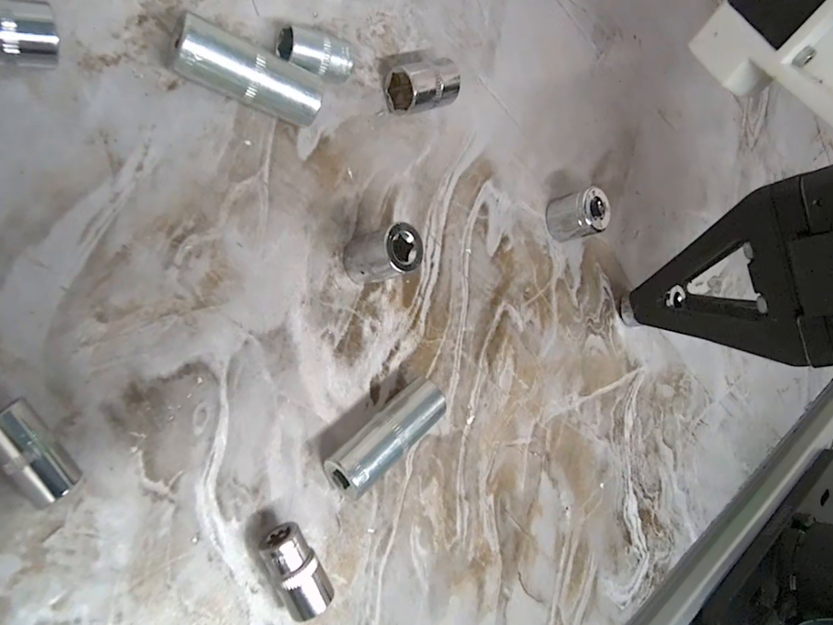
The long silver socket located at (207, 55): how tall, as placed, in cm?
around 1.7 cm

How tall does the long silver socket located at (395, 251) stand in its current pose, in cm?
around 2.5 cm

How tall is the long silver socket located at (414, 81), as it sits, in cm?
around 1.6 cm

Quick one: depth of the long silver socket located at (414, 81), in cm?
around 22.7 cm

